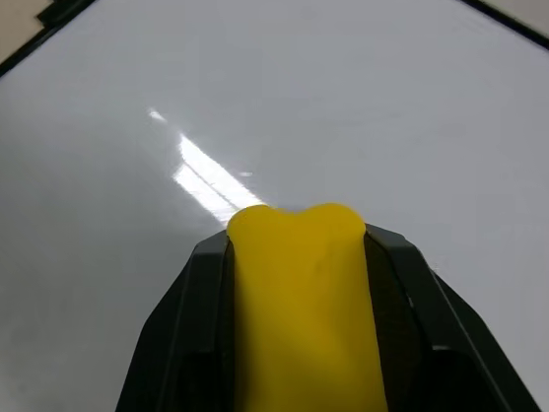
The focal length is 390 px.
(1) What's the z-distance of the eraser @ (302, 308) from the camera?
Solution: 0.083 m.
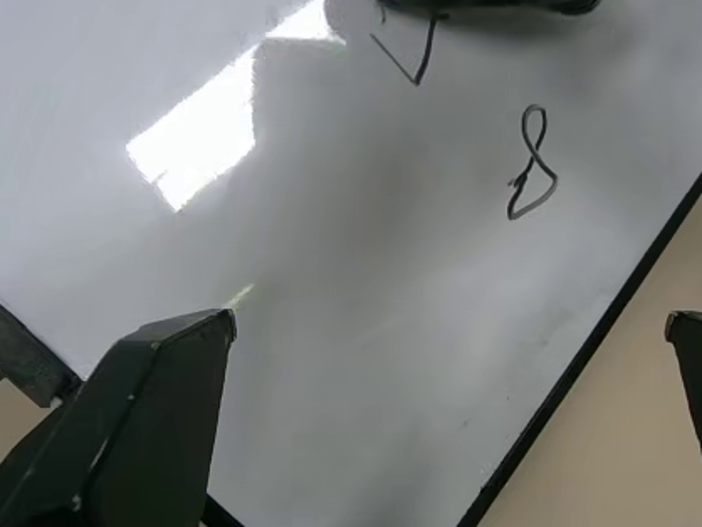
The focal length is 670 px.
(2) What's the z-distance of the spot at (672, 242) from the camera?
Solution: 0.208 m.
